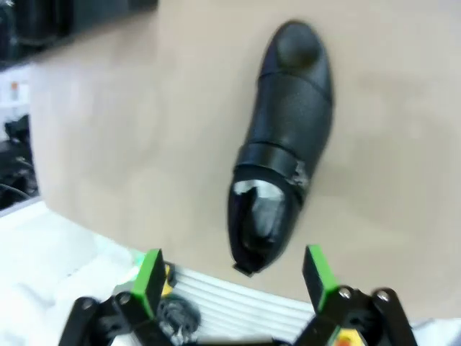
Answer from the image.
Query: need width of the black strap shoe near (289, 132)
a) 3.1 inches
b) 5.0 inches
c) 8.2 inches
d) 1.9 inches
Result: a
